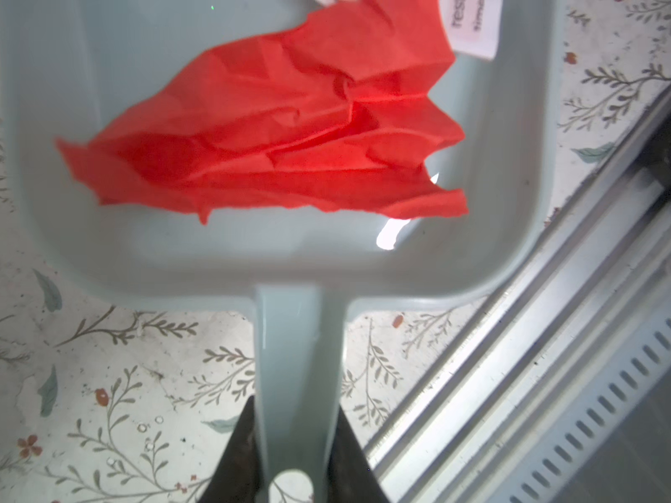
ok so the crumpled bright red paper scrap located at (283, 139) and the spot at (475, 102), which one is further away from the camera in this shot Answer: The spot at (475, 102).
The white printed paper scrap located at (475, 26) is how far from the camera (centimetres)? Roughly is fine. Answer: The white printed paper scrap located at (475, 26) sits about 10 cm away.
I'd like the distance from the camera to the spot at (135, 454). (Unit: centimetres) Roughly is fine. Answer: I'd estimate 16 cm.
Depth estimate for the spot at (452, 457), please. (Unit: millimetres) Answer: 212 mm, roughly.
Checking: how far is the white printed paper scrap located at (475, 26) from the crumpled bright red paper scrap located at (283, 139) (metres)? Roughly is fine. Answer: About 0.07 m.
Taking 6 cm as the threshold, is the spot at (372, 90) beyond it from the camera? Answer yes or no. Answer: yes
